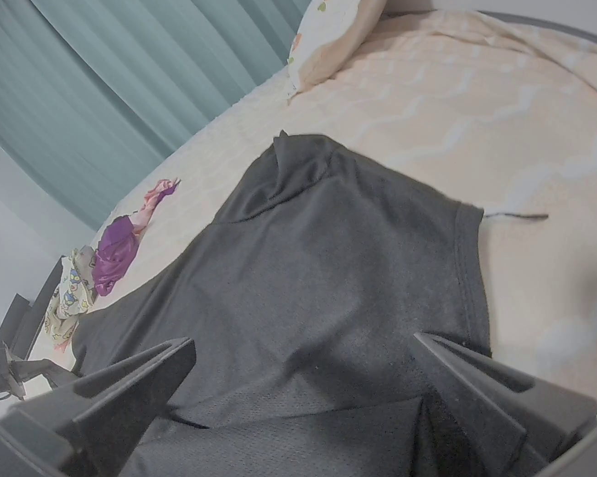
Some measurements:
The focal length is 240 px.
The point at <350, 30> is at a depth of 0.329 m.
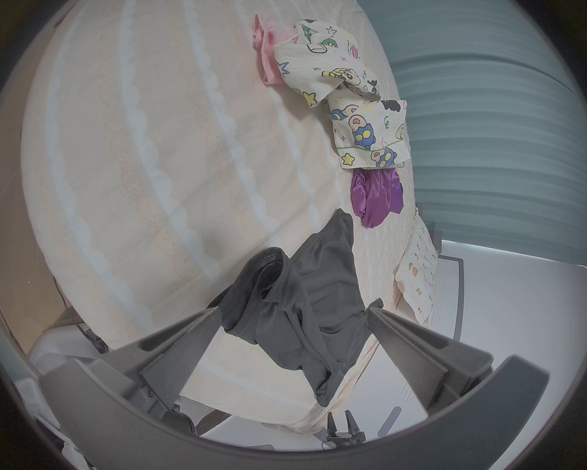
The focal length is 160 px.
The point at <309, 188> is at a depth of 0.218 m.
